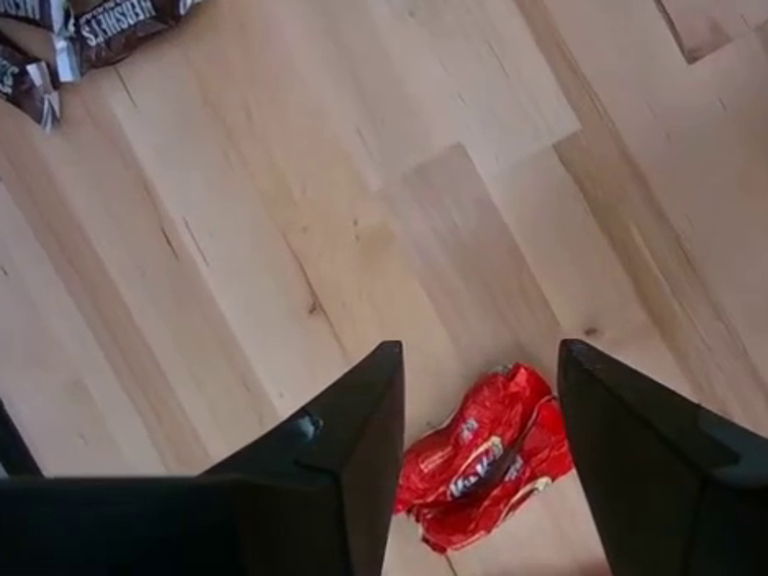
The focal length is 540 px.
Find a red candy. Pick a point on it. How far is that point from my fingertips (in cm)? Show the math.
Where the fingertips would meet: pixel (496, 369), depth ≈ 10.9 cm
Red candy: pixel (482, 459), depth ≈ 21.3 cm
Ahead = object depth - fingertip depth = 21.3 - 10.9 = 10.4 cm
Right of the fingertips ≈ 0.5 cm
Down from the fingertips ≈ 5.3 cm
Straight-line distance = √(ahead² + right² + down²) = √(10.4² + 0.5² + 5.3²) = 11.7 cm
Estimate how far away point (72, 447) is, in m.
0.27
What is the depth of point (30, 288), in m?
0.26
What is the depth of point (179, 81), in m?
0.24
